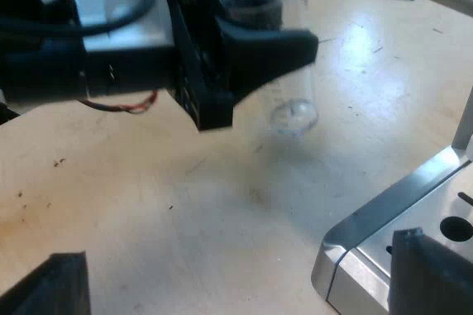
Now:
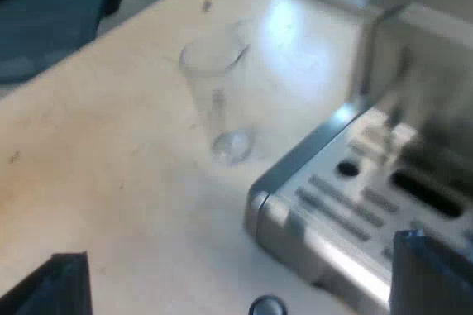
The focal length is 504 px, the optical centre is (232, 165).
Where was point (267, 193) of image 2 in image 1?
[345, 249]
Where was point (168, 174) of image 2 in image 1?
[224, 202]
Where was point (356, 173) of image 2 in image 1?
[465, 237]
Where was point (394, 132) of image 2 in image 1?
out of view
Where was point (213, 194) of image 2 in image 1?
[275, 234]
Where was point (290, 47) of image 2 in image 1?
[377, 72]
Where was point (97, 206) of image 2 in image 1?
[141, 230]
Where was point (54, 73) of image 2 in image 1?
hidden
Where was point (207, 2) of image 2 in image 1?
hidden
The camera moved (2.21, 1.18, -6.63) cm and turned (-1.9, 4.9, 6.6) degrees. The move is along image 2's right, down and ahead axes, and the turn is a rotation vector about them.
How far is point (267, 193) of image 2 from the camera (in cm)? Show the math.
Same point in image 1: (345, 249)
Lens distortion: small
With the camera's turn undone = (345, 249) rotated by (1.9, -4.9, -6.6) degrees = (308, 220)
Shift in x = 308 - 267 = 41 px
Pixels from centre = 308 - 232 = 76 px
Depth = (focal length * move right - pixels from centre * move ahead) / shift = (504 * 2.21 - 76 * (-6.63)) / 41 = (1113.84 - (-503.88)) / 41 = 1617.72 / 41 = 39.5 cm
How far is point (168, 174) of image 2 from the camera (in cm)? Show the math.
Same point in image 1: (224, 202)
Lens distortion: small
With the camera's turn undone = (224, 202) rotated by (1.9, -4.9, -6.6) degrees = (184, 189)
Shift in x = 184 - 168 = 16 px
Pixels from centre = 184 - 232 = -48 px
Depth = (focal length * move right - pixels from centre * move ahead) / shift = (504 * 2.21 - (-48) * (-6.63)) / 16 = (1113.84 - 318.24) / 16 = 795.6 / 16 = 49.7 cm
